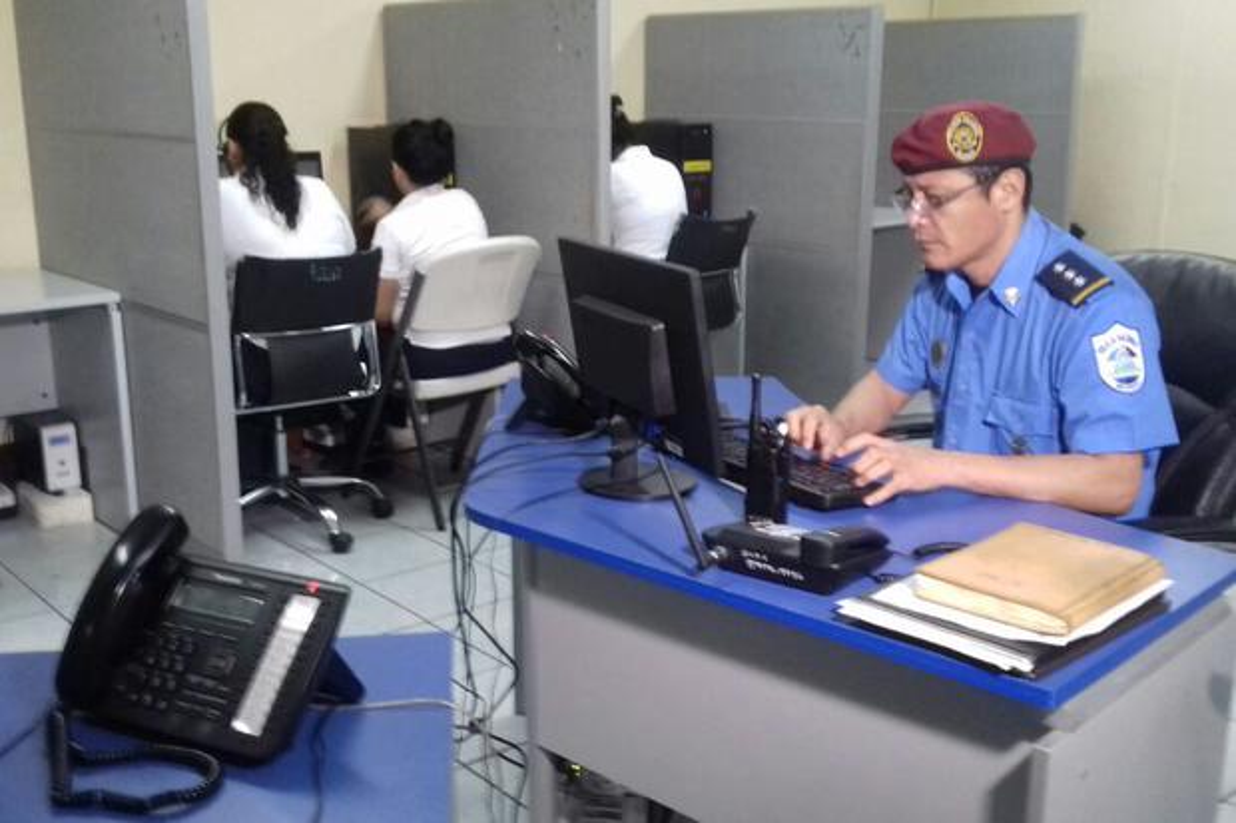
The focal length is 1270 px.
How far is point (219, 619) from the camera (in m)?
1.26
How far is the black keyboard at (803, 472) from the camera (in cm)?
179.8
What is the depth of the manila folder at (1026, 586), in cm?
136.4
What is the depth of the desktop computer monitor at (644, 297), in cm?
162.3
